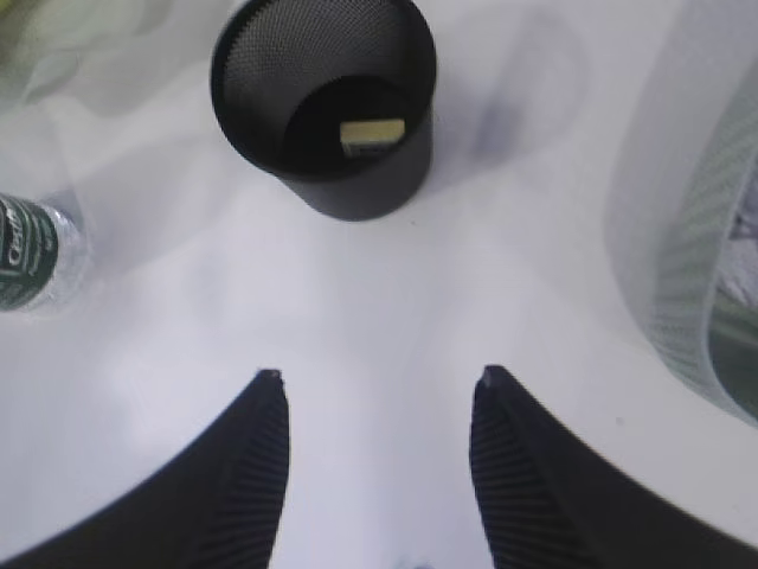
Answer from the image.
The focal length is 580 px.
1. Say how the jaws should travel, in their own frame, to arrive at the pen holder near <322, 107>.
1. right: 2.4 centimetres, down: 2.1 centimetres, forward: 21.3 centimetres
2. left: 2.4 centimetres, up: 2.1 centimetres, forward: 21.3 centimetres
3. right: 2.4 centimetres, up: 2.1 centimetres, forward: 21.3 centimetres
4. left: 2.4 centimetres, down: 2.1 centimetres, forward: 21.3 centimetres
2.
2. Along the gripper frame's vertical axis, how far is the pale eraser near <373, 133> from where the gripper points? Give it in centimeters.
up: 1.4 centimetres
3. What left-right shift would put the TCP in line with the bottle near <30, 243>?
1. right: 15.7 centimetres
2. left: 15.7 centimetres
2.
4. fingertips to the pale eraser near <373, 133>, forward component along the gripper's axis only?
1. 82.0 centimetres
2. 18.0 centimetres
3. 8.4 centimetres
4. 38.4 centimetres
2.
